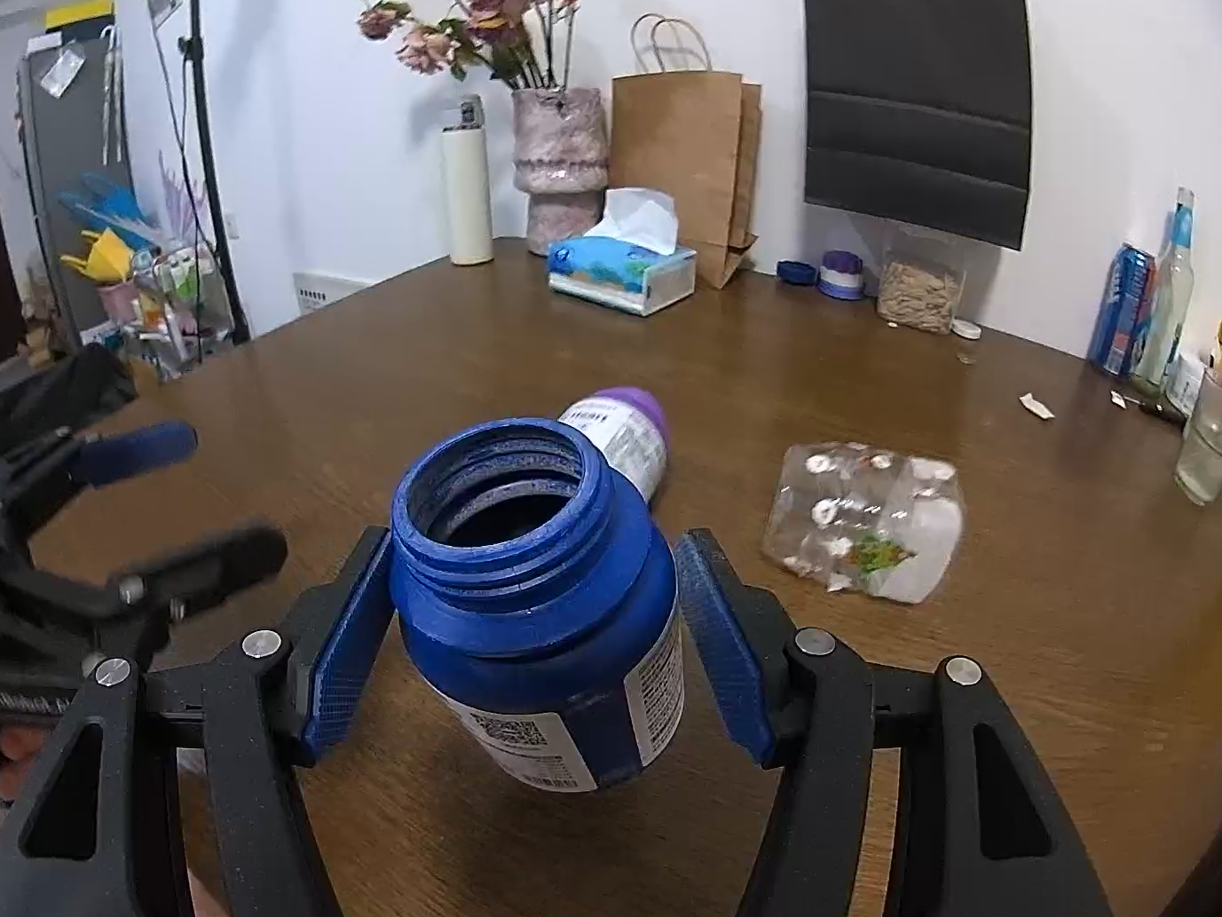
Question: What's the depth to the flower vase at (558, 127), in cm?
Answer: 65.4 centimetres

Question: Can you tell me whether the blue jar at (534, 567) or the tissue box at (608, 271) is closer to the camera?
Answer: the blue jar

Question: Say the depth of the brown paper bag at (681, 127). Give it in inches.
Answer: 23.6 inches

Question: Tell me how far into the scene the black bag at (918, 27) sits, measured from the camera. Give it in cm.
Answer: 34.7 centimetres

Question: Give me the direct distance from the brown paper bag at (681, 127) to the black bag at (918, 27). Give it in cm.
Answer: 32.4 centimetres

